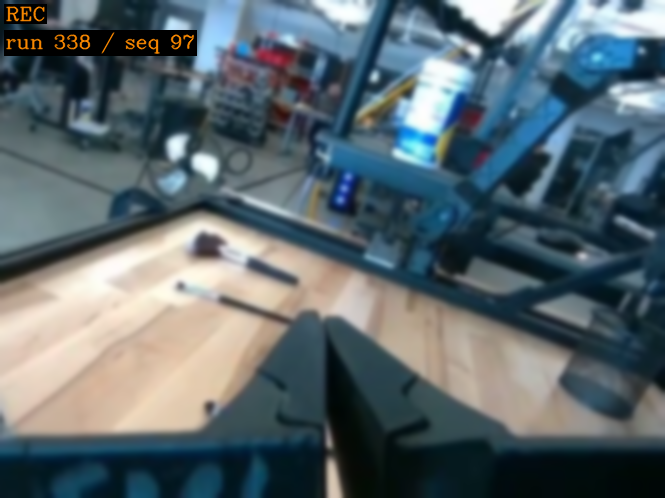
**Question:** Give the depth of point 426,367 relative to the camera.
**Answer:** ~16.0 inches.

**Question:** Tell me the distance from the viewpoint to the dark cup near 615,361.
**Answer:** ~18.3 inches.

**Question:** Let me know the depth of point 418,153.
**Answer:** ~27.8 inches.

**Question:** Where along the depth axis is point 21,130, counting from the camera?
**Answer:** ~107.4 inches.

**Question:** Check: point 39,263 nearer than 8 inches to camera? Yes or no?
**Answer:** No.

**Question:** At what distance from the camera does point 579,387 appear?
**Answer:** ~17.8 inches.

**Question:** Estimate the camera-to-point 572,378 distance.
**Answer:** ~17.9 inches.

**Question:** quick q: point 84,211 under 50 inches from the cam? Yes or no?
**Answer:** No.

